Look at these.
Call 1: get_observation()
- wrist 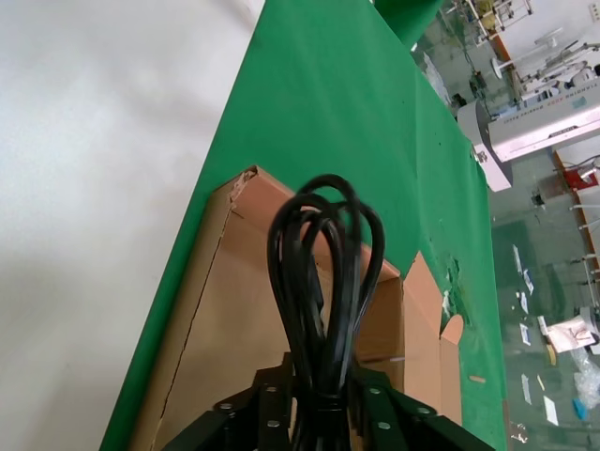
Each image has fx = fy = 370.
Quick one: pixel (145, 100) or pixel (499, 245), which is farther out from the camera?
pixel (499, 245)
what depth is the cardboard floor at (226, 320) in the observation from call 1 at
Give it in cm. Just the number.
24.8
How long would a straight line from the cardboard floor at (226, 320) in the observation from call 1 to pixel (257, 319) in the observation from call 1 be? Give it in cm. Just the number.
2.7
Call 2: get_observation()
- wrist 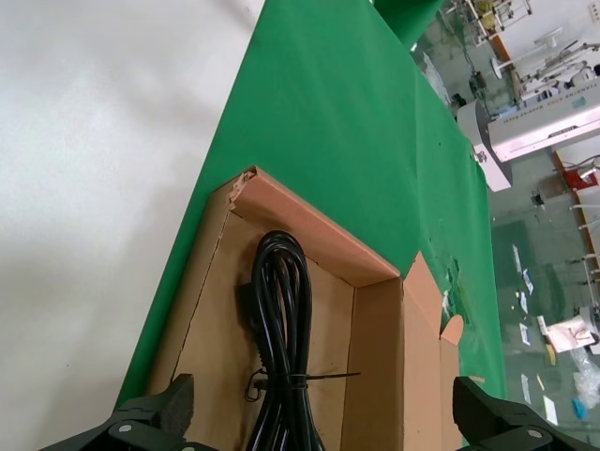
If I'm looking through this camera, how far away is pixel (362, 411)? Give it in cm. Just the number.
29.6
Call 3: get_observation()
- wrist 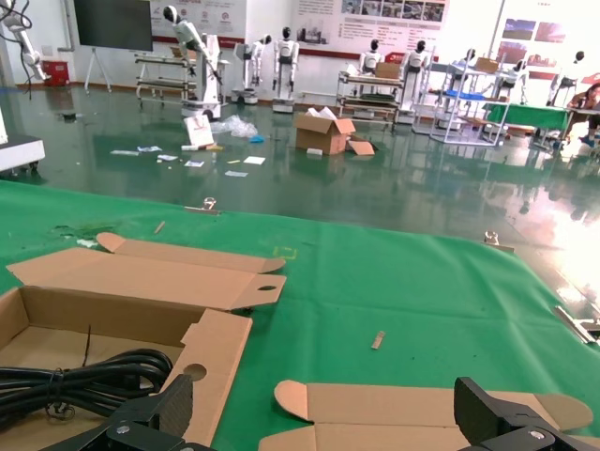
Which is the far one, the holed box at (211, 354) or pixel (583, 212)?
pixel (583, 212)
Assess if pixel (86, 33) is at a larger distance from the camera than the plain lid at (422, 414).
yes
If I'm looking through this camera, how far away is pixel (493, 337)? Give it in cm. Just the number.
46.9
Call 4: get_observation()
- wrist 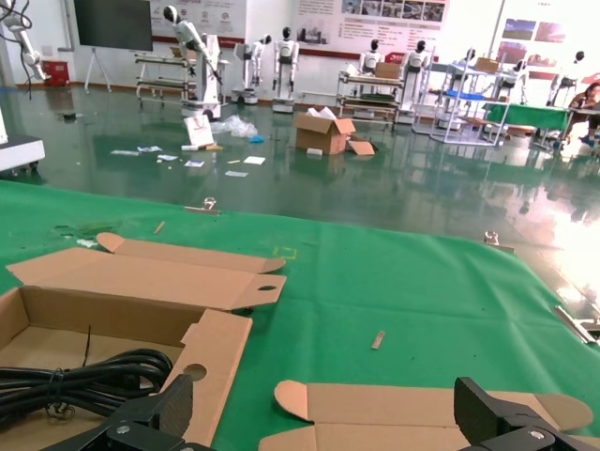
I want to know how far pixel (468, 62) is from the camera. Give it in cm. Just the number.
484.6
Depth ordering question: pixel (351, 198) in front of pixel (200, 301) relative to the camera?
no
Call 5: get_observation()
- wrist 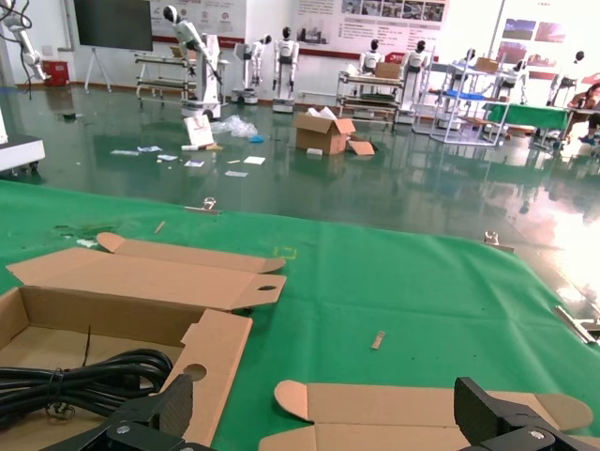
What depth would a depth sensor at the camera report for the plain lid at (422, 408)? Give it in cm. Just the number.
35.7
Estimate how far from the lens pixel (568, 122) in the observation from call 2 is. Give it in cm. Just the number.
255.1
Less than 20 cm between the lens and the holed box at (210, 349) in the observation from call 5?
no
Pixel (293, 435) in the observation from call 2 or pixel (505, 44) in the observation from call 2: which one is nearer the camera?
pixel (293, 435) in the observation from call 2
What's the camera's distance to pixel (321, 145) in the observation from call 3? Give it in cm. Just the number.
426.7
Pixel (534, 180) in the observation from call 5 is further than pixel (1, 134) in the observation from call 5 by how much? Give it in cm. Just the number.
143.3
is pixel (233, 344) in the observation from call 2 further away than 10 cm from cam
yes
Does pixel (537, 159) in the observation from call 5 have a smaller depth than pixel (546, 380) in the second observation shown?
no
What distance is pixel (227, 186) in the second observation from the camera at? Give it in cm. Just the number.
24.3
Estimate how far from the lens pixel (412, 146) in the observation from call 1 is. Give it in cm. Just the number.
55.7
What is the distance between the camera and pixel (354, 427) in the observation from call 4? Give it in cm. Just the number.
33.1
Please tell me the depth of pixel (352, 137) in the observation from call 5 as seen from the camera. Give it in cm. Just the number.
486.4
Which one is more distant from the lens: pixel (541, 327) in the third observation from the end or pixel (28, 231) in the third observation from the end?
pixel (28, 231) in the third observation from the end
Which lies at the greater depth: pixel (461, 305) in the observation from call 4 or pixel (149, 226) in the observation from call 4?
pixel (149, 226) in the observation from call 4
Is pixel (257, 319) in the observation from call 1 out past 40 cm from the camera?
no
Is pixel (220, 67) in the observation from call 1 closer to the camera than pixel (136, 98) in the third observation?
yes
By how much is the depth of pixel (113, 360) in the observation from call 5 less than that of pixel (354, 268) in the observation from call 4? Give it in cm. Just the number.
27.6
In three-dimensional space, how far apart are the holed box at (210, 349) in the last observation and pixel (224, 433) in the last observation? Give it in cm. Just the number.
7.3
